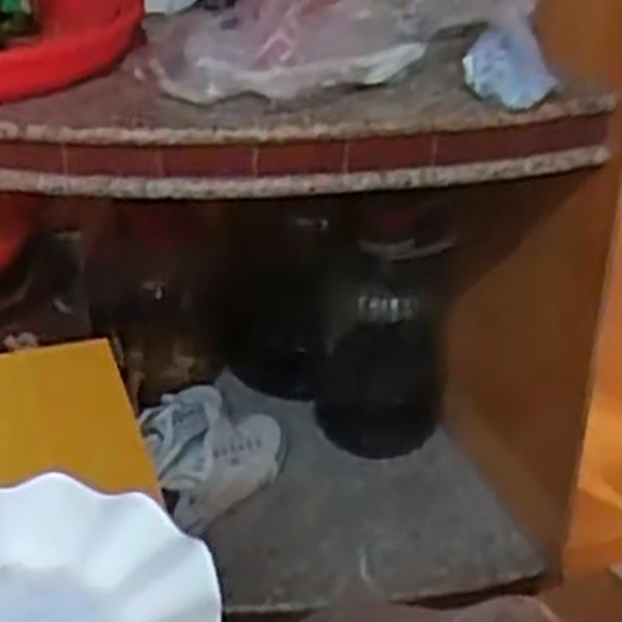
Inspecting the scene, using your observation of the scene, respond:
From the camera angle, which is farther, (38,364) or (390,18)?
(390,18)

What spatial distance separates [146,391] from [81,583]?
0.990 meters

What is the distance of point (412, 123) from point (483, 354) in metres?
0.512

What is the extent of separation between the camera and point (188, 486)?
1.287 m

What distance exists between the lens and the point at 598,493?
1377 millimetres

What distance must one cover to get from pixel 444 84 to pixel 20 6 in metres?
0.408

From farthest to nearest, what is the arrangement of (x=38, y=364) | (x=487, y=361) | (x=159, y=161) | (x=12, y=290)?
(x=487, y=361), (x=12, y=290), (x=159, y=161), (x=38, y=364)

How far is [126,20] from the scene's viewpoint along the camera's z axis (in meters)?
1.061

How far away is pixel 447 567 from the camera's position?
4.122ft

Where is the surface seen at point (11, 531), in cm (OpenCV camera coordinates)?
(-14.4, 10.6, 53.9)

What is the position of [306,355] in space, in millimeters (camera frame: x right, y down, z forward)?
(-6, 60, 1510)

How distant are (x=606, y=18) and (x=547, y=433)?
2.018 feet

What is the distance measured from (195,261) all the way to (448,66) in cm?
45.0

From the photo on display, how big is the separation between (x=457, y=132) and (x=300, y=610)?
54.3 centimetres

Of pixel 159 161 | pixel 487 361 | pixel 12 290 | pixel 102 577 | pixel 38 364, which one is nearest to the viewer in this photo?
pixel 102 577

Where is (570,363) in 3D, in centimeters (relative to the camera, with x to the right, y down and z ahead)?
(30.5, 6.2, 135.6)

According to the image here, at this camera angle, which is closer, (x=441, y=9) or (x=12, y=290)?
(x=441, y=9)

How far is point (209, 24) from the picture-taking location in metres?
1.044

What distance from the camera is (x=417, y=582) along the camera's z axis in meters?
1.225

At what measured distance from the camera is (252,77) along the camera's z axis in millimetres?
968

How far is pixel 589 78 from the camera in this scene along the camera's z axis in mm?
963

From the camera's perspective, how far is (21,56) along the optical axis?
37.99 inches
